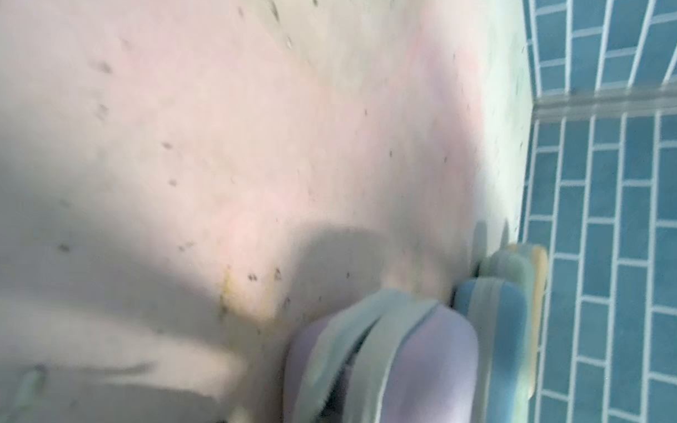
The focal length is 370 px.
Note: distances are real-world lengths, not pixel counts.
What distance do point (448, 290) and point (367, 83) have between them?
189 millimetres

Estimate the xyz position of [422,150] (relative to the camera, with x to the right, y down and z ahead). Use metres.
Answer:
(0.044, -0.031, 0.221)

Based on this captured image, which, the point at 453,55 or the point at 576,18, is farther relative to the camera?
the point at 576,18

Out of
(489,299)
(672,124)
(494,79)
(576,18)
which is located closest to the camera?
(489,299)

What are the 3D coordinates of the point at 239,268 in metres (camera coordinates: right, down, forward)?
(-0.027, 0.014, 0.096)

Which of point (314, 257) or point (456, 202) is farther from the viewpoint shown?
point (456, 202)

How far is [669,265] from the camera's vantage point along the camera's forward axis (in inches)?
26.15

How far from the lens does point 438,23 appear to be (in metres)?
0.231

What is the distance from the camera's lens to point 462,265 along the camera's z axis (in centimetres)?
33.3

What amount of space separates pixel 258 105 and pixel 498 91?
0.383 metres

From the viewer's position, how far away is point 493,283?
29.5 cm

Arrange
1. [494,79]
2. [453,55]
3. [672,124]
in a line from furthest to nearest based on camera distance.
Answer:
[672,124]
[494,79]
[453,55]

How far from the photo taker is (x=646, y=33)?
1.960 feet

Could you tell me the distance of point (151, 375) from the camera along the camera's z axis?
0.074 m

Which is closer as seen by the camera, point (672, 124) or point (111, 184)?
point (111, 184)

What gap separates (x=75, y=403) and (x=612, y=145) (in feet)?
2.786

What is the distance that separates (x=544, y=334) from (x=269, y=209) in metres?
0.726

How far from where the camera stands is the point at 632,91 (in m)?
0.714

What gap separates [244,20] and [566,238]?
2.489 ft

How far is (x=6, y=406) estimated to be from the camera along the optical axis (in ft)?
0.169

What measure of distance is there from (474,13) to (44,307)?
1.091 feet

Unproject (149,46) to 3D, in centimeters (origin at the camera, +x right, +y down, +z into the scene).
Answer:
(-3.8, -3.1, 7.0)

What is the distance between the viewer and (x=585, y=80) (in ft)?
2.319
